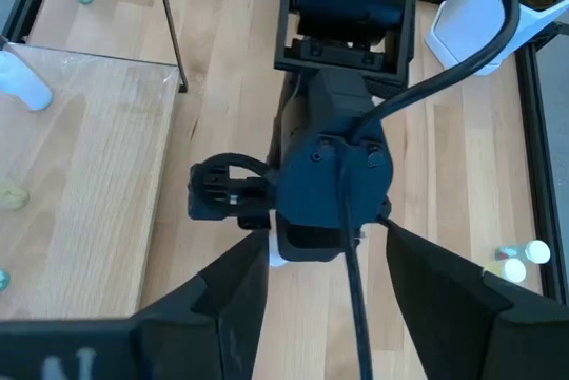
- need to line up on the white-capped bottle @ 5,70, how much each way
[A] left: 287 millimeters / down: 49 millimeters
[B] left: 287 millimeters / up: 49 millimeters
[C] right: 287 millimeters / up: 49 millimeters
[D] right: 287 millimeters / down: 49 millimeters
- B
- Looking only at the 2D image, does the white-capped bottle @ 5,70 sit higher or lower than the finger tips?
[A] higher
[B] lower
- A
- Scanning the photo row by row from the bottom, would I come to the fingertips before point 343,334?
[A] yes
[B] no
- B
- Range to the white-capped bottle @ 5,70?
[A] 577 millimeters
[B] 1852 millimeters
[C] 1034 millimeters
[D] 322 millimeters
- D
